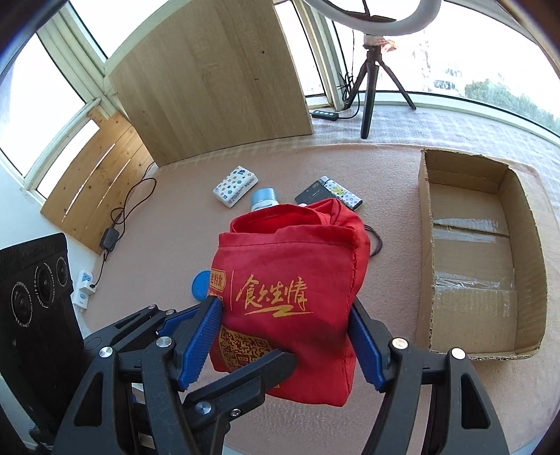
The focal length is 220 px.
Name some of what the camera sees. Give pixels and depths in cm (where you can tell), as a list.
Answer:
- tripod (371, 77): 28.6 cm
- empty cardboard box (473, 298)

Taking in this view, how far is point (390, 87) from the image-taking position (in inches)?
15.11

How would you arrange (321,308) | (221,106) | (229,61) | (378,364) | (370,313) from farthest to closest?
1. (221,106)
2. (229,61)
3. (370,313)
4. (321,308)
5. (378,364)

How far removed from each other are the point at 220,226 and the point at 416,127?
44.7 centimetres

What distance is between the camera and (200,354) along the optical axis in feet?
0.245

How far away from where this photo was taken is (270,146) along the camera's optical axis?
45.1cm

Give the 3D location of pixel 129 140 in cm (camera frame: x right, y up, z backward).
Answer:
(-55.5, 37.7, -58.1)

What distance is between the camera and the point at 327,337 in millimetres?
87

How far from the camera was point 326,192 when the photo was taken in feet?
1.045

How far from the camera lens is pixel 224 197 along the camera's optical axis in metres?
0.370

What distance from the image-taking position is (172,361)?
0.061m

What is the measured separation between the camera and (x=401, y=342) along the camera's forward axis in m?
0.069

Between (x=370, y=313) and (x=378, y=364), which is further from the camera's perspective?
(x=370, y=313)

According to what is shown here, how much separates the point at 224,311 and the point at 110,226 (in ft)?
2.207

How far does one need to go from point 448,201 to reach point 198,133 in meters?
0.577

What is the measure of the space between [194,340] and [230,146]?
1.739 feet

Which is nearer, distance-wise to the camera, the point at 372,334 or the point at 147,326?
the point at 372,334

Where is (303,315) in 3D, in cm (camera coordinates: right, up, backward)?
(0.9, -3.1, -8.8)
